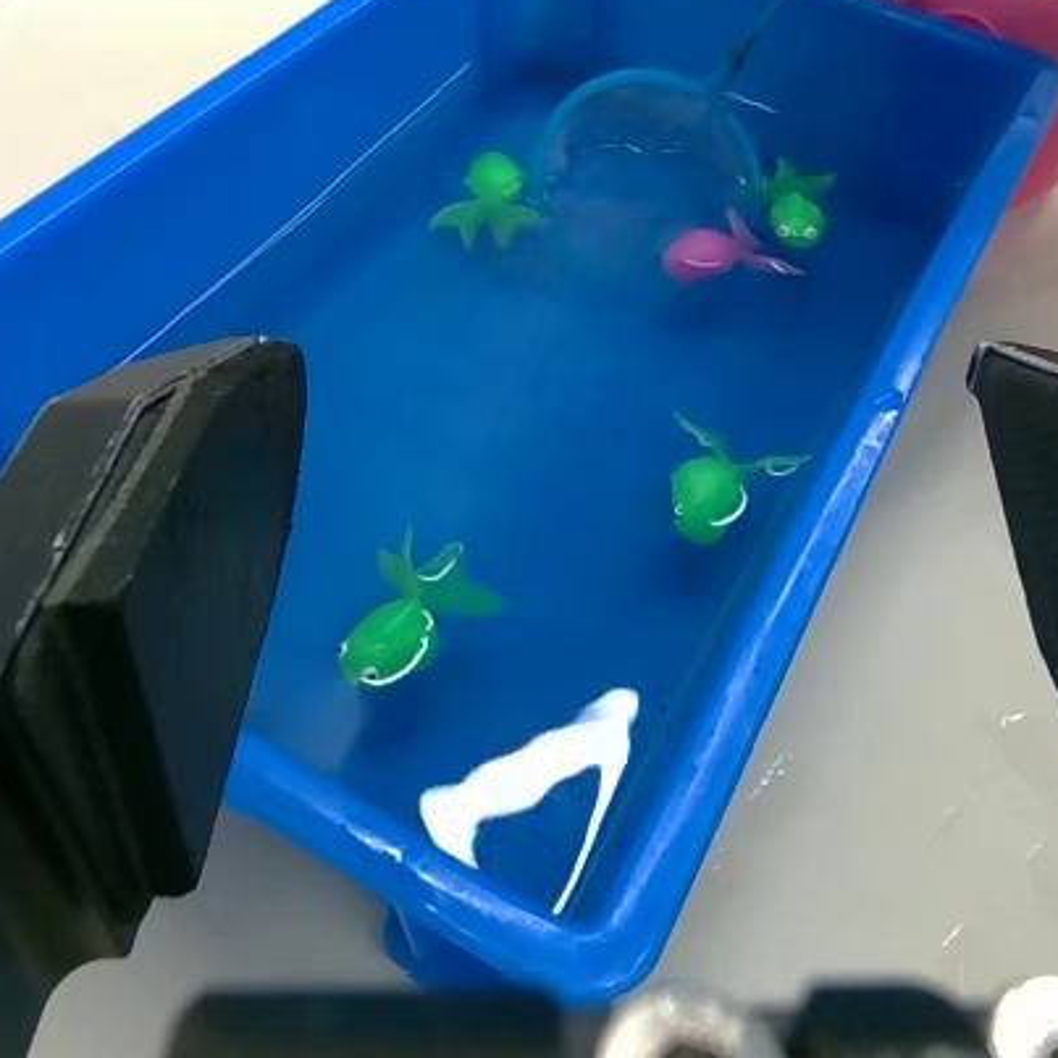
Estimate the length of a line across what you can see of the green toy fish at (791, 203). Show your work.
Real span ≈ 2.2 cm
Edge pixels: (761, 194), (823, 214)
Span in pixels = √((823 - 761)² + (214 - 194)²) = 65 px
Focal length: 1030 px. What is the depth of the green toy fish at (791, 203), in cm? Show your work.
Distance = focal length × real span / span in pixels = 1030 × 2.2 / 65 = 34.9 cm
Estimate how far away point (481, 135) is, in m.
0.351
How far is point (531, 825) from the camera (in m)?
0.208
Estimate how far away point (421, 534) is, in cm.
24.8
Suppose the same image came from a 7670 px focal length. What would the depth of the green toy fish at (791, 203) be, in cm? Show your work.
Distance = focal length × real span / span in pixels = 7670 × 2.2 / 65 = 259.6 cm
